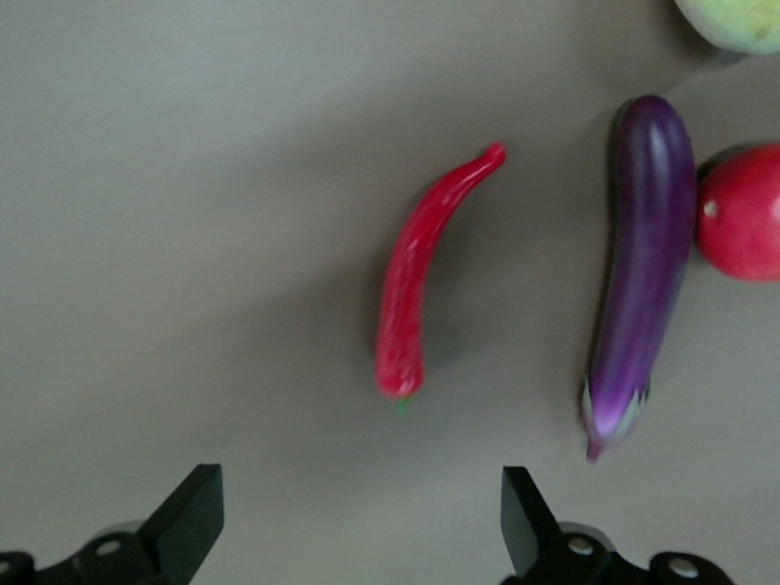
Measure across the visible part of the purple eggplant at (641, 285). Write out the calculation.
Physical size ~ 22.0 cm
Endpoints: (623, 439), (665, 100)
Apparent size = sqrt((665 - 623)**2 + (439 - 100)**2) = 342 px
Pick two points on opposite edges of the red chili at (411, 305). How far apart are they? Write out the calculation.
Physical size ~ 14.1 cm
Endpoints: (381, 388), (464, 164)
Apparent size = sqrt((464 - 381)**2 + (388 - 164)**2) = 239 px
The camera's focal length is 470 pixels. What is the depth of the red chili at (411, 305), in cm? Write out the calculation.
Depth = focal length * physical size / apparent size = 470 * 14.1 / 239 = 27.7 cm
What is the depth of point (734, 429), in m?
0.38
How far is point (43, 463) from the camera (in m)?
0.31
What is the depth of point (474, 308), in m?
0.30
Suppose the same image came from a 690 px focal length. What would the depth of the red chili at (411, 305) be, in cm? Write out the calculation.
Depth = focal length * physical size / apparent size = 690 * 14.1 / 239 = 40.7 cm
